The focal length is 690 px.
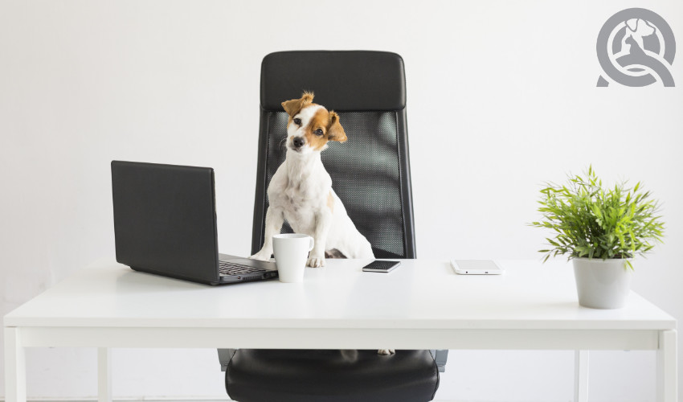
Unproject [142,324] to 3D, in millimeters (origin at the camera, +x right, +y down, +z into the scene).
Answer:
(-292, 181, 1007)

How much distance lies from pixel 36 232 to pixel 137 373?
63 cm

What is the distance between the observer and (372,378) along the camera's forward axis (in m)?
1.30

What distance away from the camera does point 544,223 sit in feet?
3.53

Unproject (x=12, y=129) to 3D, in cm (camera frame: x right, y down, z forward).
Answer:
(-116, -25, 243)

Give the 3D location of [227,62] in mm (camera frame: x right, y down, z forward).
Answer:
(-400, -488, 2418)

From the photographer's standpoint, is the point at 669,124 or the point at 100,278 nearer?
the point at 100,278

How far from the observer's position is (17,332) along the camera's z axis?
3.31 feet

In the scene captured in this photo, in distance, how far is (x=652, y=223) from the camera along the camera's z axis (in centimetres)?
105

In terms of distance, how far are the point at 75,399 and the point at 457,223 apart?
5.07ft

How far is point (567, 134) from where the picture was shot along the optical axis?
2.44 metres

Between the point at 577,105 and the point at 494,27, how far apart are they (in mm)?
403

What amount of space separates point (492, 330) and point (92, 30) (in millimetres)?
1943

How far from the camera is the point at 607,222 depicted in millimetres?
1031

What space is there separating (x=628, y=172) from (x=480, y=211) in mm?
543

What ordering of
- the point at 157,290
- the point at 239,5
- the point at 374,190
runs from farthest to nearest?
the point at 239,5, the point at 374,190, the point at 157,290

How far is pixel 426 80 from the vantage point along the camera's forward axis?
2.43 m

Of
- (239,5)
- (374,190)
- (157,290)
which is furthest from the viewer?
(239,5)

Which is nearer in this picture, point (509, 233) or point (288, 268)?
point (288, 268)

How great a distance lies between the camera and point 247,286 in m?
1.22

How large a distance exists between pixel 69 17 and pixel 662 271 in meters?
2.30

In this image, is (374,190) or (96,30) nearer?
(374,190)

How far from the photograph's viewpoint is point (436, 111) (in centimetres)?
244
